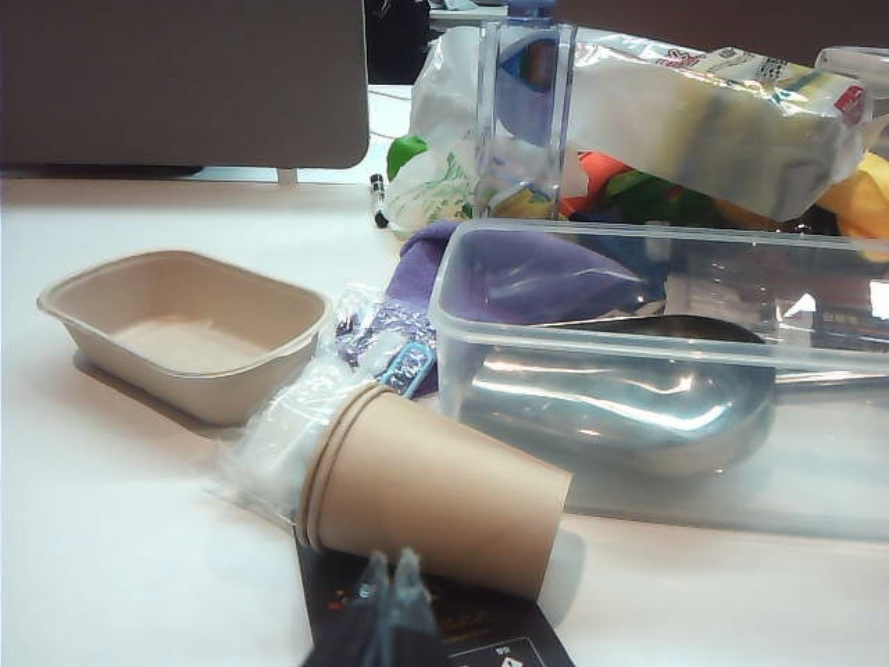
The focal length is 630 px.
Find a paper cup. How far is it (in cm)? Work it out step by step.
Position in the image: (399, 475)
Edges: (315, 458), (557, 525)
Size in the image = sqrt((557 - 315)^2 + (525 - 458)^2) = 251 px
Physical size ≈ 9.8 cm
Distance from the camera = focal length * physical size / size in the image = 630 * 9.8 / 251 = 24.6 cm
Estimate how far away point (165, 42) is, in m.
0.63
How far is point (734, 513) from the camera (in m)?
0.31
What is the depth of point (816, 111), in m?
0.36
